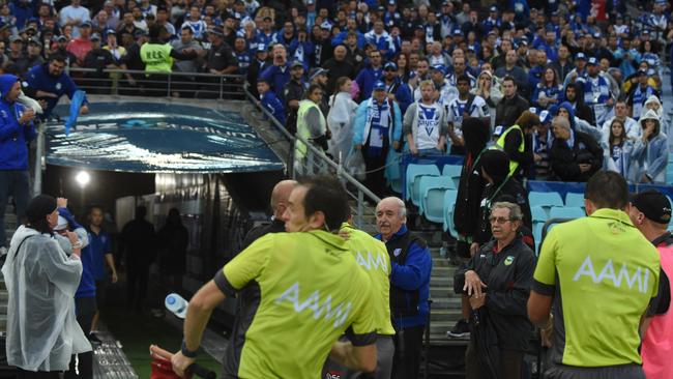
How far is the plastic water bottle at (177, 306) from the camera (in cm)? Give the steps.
Edge pixels: (165, 296), (186, 312)
Actual span ≈ 11.7 cm
Apparent span = √((186 − 165)² + (312 − 296)²) = 26 px
Focal length ≈ 1200 px
Distance from the camera = focal length × actual span / apparent span = 1200 × 11.7 / 26 = 540.0 cm
